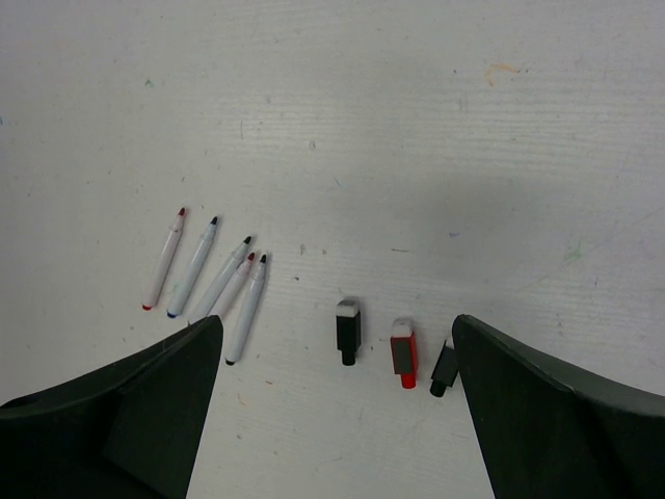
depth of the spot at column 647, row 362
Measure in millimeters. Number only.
209
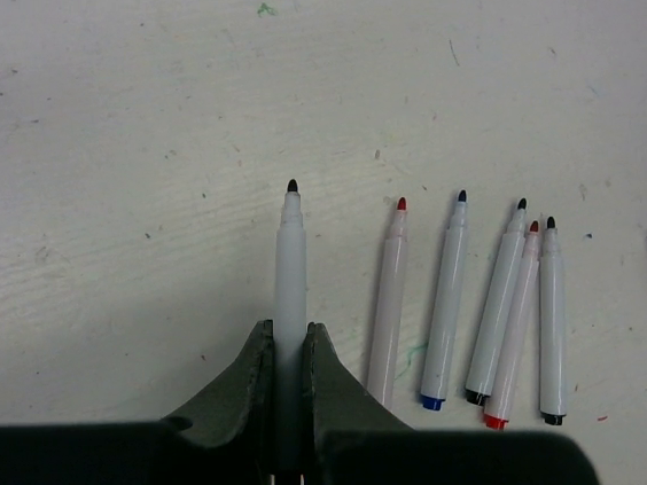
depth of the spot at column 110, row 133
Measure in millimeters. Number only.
156
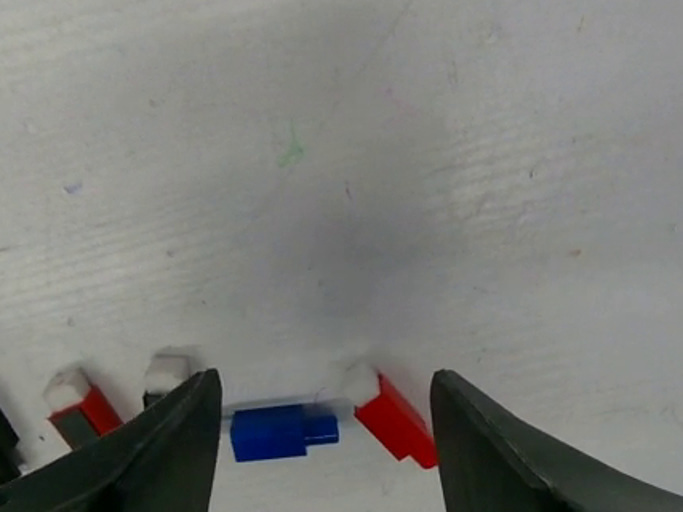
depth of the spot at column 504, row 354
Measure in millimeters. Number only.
193
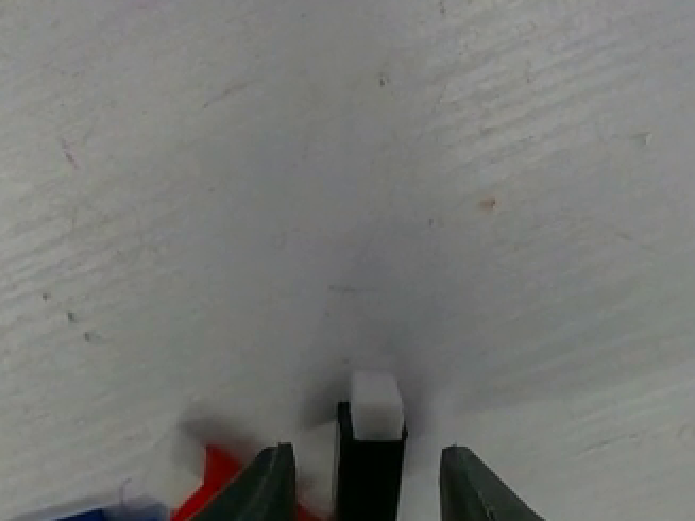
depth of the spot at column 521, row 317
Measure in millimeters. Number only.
151
